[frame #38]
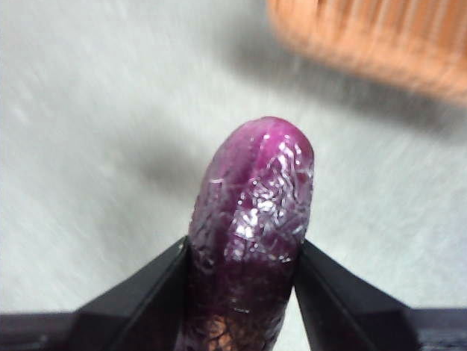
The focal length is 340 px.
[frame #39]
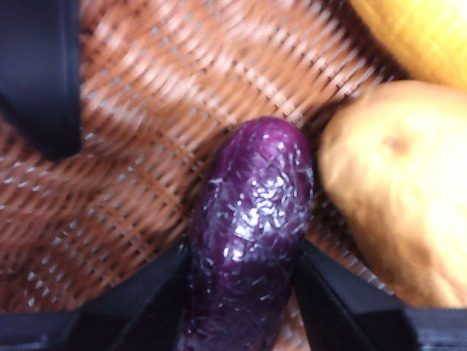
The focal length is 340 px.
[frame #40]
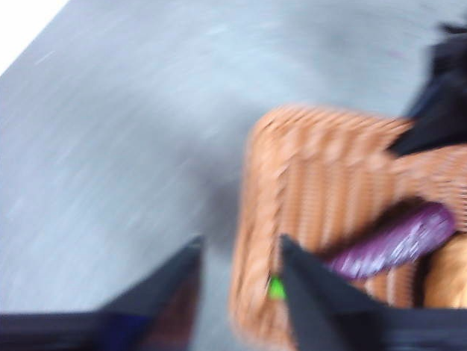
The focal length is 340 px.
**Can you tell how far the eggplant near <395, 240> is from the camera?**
approx. 29 cm

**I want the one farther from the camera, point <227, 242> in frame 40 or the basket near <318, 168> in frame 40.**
point <227, 242> in frame 40

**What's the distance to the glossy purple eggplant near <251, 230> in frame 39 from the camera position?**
approx. 10 cm

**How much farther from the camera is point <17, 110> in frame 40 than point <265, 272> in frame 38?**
46 cm

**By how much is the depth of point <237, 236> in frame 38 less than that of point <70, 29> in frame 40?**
49 cm

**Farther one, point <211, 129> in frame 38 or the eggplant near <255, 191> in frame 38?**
point <211, 129> in frame 38

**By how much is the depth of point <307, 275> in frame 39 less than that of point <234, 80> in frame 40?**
40 cm

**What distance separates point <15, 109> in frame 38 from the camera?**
approx. 42 cm

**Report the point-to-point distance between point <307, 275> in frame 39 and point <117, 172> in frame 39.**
approx. 8 cm

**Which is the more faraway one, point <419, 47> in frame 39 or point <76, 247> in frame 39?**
point <76, 247> in frame 39

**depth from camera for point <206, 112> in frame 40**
approx. 50 cm

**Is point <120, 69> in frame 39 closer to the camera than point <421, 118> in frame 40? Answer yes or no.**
yes

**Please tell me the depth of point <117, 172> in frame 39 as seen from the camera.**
approx. 14 cm

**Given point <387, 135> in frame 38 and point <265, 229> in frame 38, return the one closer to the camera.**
point <265, 229> in frame 38

